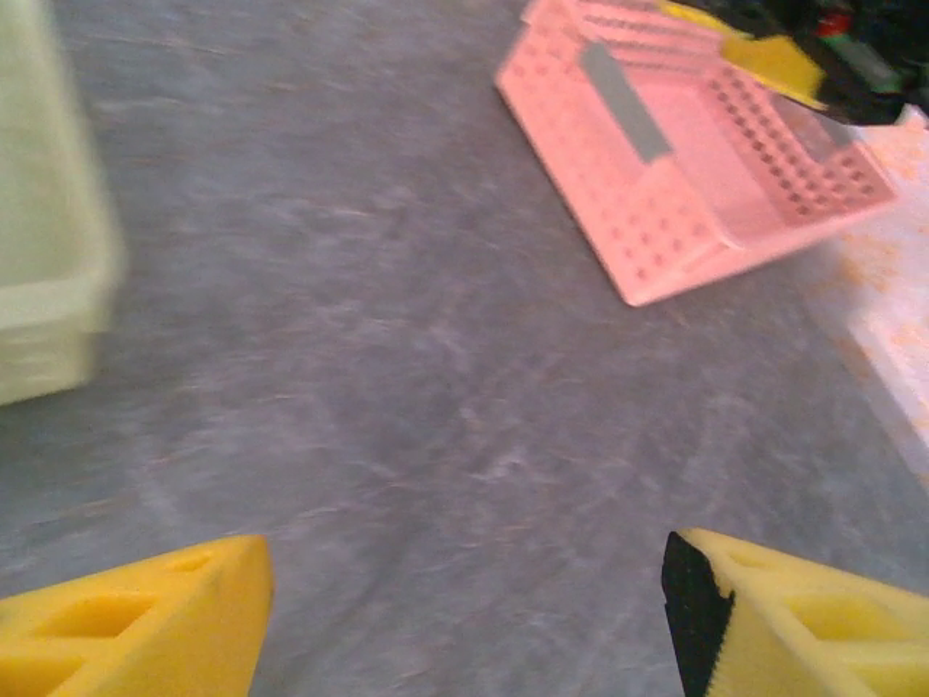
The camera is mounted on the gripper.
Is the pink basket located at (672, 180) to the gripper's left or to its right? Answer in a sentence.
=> The answer is right.
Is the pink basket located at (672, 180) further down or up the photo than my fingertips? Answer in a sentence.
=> In the photo, the pink basket located at (672, 180) appears further up.
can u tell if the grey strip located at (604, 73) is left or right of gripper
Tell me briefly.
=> From what I can see, right.
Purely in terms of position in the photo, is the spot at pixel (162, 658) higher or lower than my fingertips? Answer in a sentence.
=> In the photo, the spot at pixel (162, 658) appears lower than the fingertips.
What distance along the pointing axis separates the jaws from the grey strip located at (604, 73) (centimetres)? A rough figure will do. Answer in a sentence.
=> That'd be 29 cm.
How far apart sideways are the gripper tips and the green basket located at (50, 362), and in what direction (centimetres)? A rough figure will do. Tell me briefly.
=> Around 13 cm left.
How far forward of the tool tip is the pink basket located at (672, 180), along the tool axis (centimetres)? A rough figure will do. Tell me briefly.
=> About 25 cm, forward only.
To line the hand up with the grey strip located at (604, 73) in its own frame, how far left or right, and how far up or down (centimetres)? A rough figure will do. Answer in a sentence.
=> Move the gripper 8 cm right and 7 cm up.
